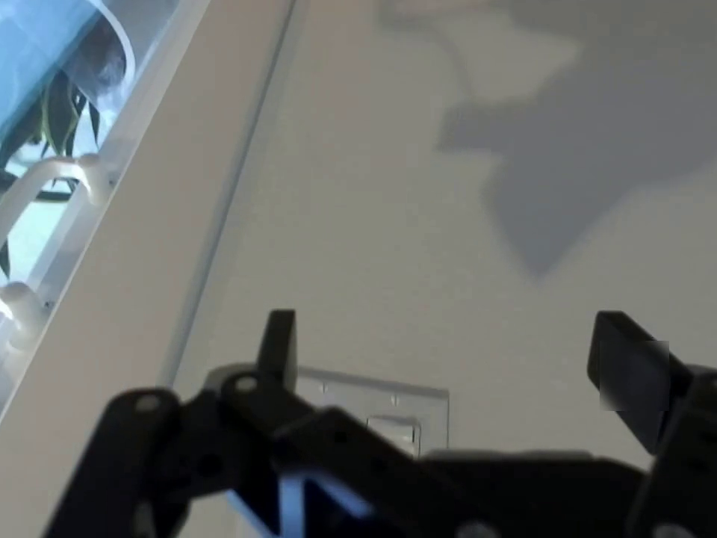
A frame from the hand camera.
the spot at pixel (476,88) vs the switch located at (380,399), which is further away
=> spot at pixel (476,88)
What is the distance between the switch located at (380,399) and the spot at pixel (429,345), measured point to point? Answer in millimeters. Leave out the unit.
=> 58
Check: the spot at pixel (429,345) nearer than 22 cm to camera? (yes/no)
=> no
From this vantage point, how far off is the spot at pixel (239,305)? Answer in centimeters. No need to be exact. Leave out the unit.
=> 38
